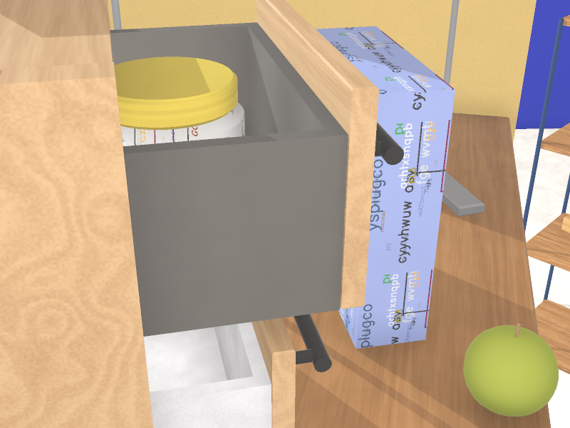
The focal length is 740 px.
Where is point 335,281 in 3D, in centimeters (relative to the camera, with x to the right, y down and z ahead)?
(2.4, 3.2, 35.3)

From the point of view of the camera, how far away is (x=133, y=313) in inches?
11.87

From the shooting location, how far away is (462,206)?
2.490 ft

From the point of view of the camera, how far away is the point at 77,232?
0.915 ft

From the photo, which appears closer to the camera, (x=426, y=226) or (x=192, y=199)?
(x=192, y=199)

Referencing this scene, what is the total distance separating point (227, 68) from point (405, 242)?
215mm

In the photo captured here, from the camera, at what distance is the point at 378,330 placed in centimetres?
56.8

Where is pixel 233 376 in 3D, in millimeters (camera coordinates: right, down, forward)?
(-33, 103, 469)

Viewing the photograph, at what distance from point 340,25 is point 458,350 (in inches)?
22.54

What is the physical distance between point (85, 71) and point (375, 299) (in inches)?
13.55

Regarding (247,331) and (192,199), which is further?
(247,331)

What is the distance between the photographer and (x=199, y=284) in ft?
1.103

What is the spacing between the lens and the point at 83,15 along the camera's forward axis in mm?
335

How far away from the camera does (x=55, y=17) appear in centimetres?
33.1

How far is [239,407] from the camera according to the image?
1.236 ft

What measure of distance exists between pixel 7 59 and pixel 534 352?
37.1cm

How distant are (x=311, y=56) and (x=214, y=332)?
0.864 ft

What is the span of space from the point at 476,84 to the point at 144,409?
799 mm

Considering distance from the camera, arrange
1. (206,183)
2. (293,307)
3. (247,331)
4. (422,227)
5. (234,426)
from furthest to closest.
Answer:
(422,227)
(247,331)
(234,426)
(293,307)
(206,183)

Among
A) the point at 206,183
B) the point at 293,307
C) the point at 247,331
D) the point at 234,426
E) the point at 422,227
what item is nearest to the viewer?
the point at 206,183

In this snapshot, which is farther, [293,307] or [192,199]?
[293,307]

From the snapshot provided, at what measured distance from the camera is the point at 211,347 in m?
0.542

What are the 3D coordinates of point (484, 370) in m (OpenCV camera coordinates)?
(0.132, 0.104, 0.487)
